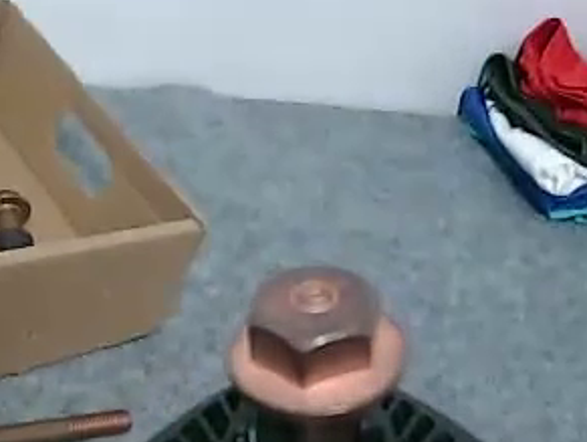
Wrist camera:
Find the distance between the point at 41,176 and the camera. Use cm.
About 47.8 centimetres.
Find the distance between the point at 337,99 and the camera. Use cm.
About 70.5 centimetres.
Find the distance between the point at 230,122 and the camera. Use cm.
About 61.8 centimetres.
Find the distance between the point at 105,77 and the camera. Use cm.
About 59.3 centimetres.
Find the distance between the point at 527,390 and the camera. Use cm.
About 50.8 centimetres.
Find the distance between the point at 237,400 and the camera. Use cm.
About 12.2 centimetres.
